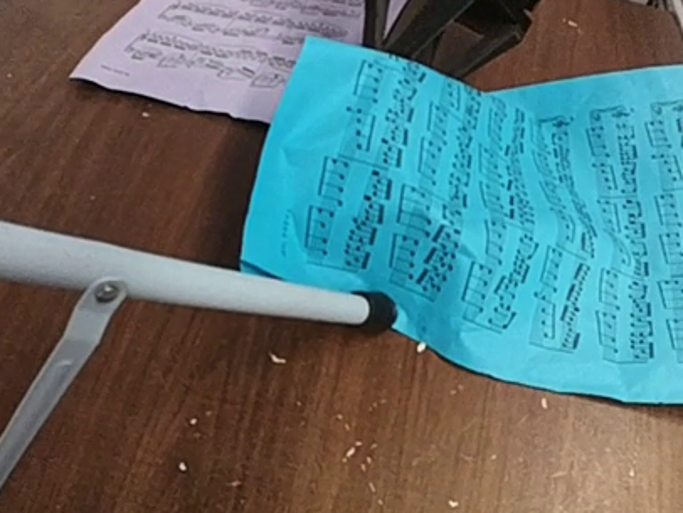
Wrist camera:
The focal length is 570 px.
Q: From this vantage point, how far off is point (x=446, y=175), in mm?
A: 256
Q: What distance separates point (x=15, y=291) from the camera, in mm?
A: 283
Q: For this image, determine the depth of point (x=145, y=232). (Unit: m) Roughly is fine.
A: 0.30
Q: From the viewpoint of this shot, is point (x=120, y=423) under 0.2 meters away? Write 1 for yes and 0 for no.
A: 0
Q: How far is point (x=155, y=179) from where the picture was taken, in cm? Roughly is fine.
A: 32
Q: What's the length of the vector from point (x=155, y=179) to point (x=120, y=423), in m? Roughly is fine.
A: 0.15
